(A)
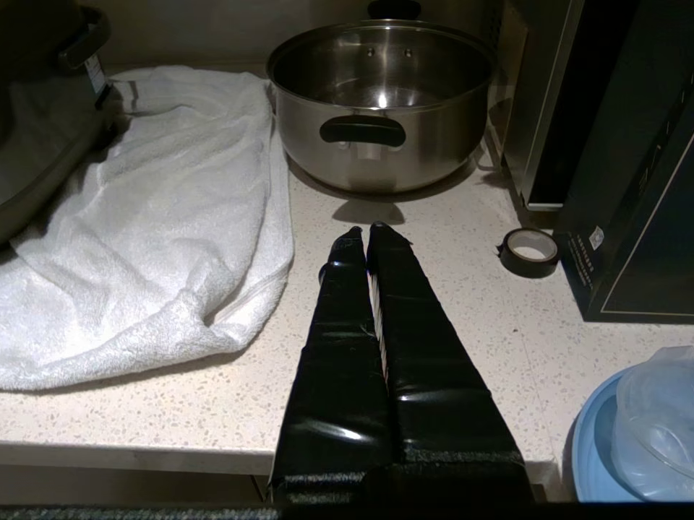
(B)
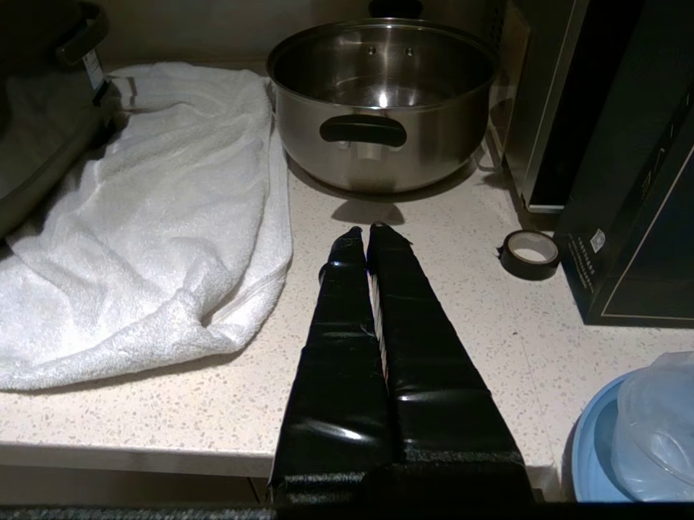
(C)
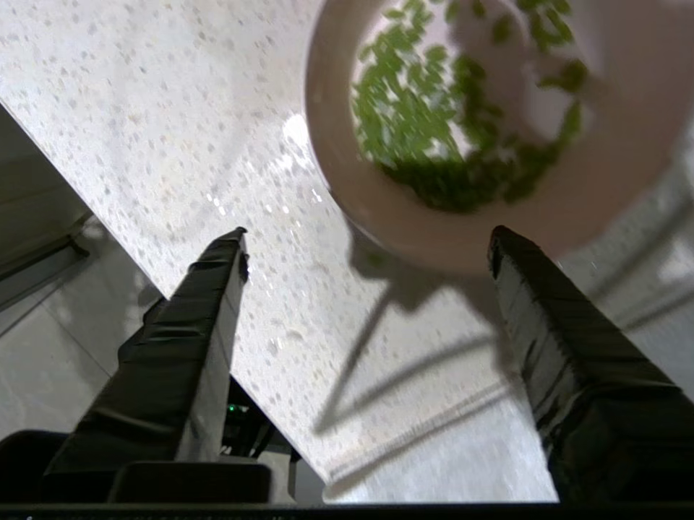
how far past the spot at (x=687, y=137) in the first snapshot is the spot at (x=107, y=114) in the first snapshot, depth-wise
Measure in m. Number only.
0.285
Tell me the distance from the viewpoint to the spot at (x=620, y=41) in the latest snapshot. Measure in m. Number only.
0.160
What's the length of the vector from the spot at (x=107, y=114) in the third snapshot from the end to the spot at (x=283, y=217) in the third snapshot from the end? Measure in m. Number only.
0.288
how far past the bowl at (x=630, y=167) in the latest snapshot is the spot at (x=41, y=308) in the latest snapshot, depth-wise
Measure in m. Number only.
1.095
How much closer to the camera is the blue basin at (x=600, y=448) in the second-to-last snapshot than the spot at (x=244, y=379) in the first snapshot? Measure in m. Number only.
0.052
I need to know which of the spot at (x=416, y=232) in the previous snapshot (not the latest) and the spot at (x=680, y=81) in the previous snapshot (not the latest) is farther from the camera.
spot at (x=416, y=232) in the previous snapshot (not the latest)
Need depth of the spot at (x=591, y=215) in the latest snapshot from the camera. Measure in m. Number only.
0.168
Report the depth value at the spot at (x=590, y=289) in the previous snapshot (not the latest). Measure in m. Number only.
0.401
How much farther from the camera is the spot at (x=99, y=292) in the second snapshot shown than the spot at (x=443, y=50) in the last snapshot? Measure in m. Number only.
0.226
